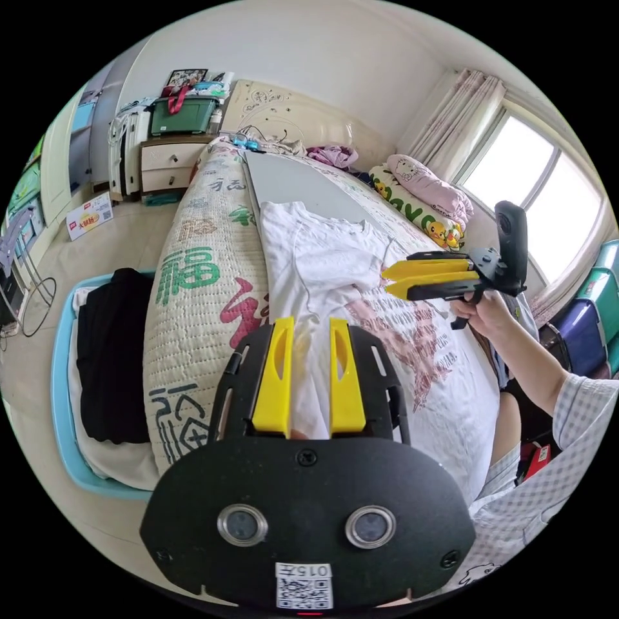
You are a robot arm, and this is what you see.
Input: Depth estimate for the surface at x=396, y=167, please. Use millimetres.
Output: 1147 millimetres.
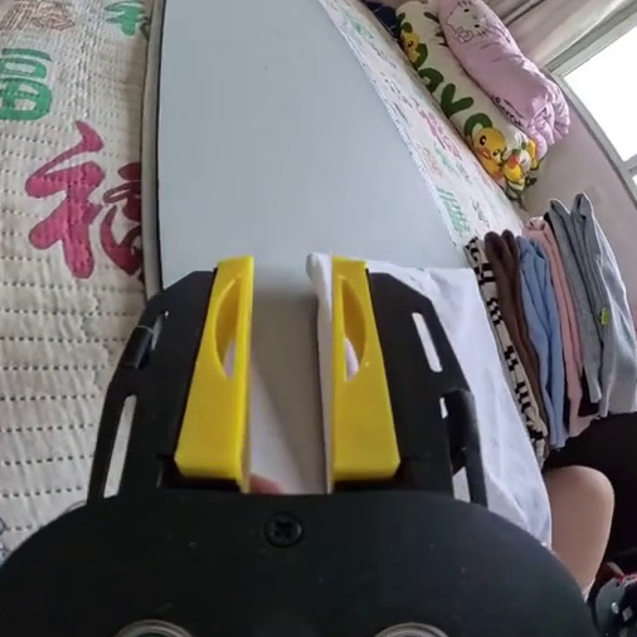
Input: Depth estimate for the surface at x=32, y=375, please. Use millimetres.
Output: 125 millimetres.
